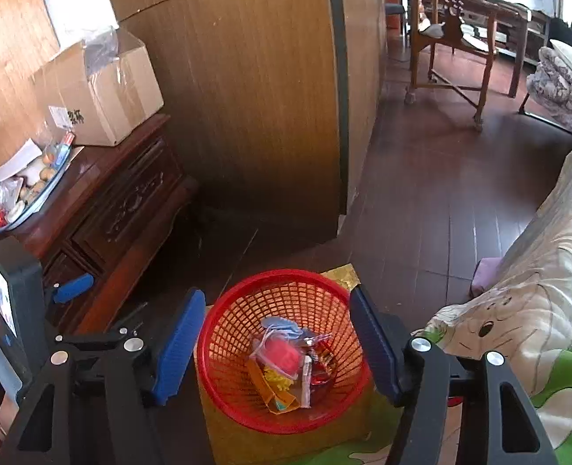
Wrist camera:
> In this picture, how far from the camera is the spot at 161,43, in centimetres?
46.6 cm
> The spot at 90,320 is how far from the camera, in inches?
18.3 in
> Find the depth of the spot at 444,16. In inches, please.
30.9 in
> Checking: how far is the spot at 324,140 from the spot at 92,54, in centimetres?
54.2 cm
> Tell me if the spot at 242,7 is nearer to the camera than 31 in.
yes
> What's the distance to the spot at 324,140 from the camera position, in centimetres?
55.6 cm
